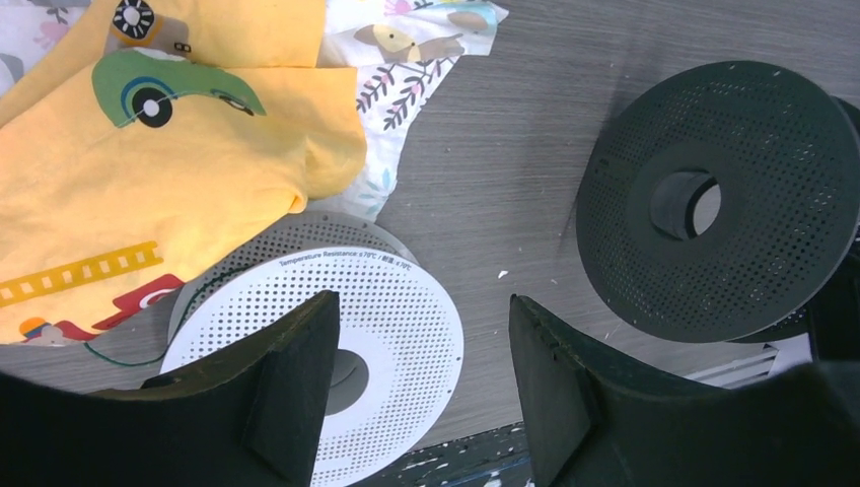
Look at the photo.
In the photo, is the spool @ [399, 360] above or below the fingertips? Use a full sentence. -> The spool @ [399, 360] appears below the fingertips in the photo.
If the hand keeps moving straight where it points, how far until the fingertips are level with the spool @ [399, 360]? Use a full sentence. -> Along where the gripper points, the separation between its tips and the spool @ [399, 360] is 5.4 cm.
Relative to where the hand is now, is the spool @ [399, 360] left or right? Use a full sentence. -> The side of the gripper that the spool @ [399, 360] is on is the left.
